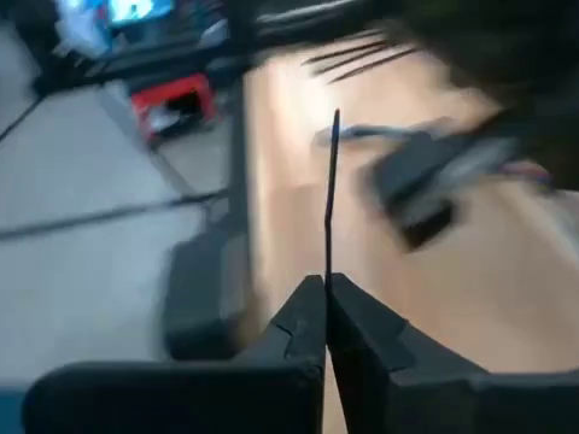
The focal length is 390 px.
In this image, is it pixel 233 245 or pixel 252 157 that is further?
pixel 252 157

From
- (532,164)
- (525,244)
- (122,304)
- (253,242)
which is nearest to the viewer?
(532,164)

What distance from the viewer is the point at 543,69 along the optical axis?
0.127 meters

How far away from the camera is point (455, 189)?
147 millimetres

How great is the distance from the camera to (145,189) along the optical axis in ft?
5.523

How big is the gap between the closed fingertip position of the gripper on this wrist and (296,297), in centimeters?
2.5

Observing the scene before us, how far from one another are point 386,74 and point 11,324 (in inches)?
53.96

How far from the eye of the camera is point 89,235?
59.07 inches

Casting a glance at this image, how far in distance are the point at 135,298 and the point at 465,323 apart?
1209mm

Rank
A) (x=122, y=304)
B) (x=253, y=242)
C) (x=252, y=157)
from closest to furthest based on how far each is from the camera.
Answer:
(x=253, y=242)
(x=252, y=157)
(x=122, y=304)

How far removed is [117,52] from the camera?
1.685 feet

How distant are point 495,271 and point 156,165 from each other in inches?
71.46

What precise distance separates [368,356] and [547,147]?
108 millimetres

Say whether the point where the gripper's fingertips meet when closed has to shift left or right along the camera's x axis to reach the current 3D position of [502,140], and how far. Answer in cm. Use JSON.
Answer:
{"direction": "right", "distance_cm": 6.5}

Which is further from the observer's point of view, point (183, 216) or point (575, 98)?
point (183, 216)

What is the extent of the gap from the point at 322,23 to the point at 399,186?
42.9cm

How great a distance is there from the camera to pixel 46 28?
46.4 cm

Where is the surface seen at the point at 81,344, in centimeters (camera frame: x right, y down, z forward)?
(-60.1, 36.8, 111.3)

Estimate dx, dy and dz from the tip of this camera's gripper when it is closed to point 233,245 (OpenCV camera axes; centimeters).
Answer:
(-3.0, -0.9, 3.2)

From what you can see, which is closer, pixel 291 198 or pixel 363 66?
pixel 291 198

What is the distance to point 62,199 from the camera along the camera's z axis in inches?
68.28

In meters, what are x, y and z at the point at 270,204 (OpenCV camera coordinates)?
(-0.012, -0.008, 0.243)

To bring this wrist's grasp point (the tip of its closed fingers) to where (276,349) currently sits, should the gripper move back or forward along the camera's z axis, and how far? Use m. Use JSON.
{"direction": "back", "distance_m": 0.046}

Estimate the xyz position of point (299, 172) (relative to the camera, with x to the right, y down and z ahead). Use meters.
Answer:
(0.007, -0.030, 0.265)

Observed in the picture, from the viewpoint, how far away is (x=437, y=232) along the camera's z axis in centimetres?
17.1

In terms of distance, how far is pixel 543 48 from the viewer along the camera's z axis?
0.126 metres

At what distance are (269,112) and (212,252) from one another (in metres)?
0.234
